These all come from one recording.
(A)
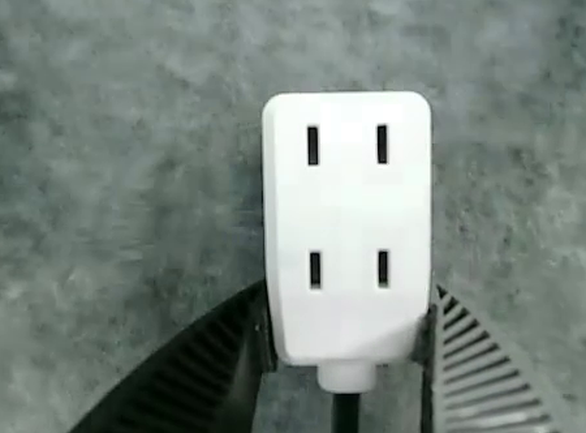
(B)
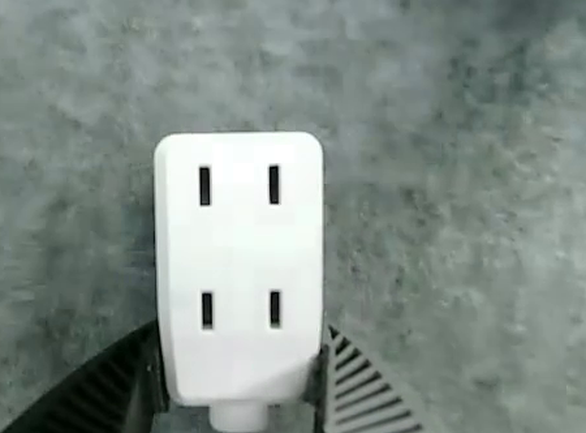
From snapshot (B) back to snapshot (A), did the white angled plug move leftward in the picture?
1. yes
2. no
2.
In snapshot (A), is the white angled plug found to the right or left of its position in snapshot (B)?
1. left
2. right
2.
